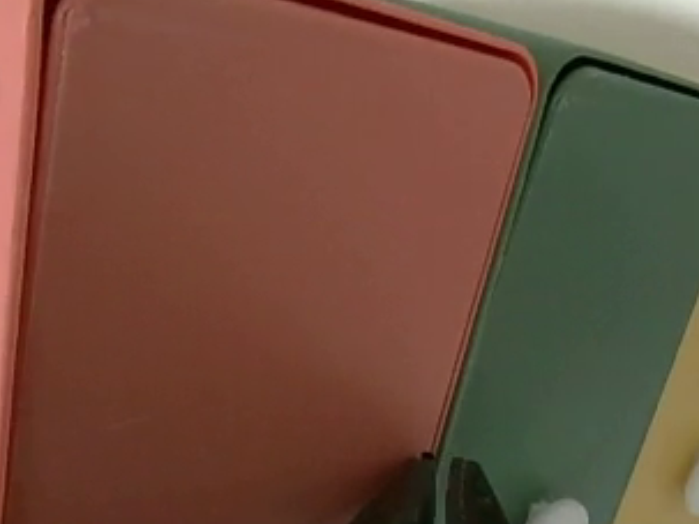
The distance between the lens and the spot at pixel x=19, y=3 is 88 mm.
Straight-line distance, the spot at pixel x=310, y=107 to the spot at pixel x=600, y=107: 56 mm.
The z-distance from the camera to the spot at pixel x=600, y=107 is 141 mm.
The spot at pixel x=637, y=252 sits 164 mm from the camera.
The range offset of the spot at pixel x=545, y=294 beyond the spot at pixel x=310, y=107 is 44 mm.
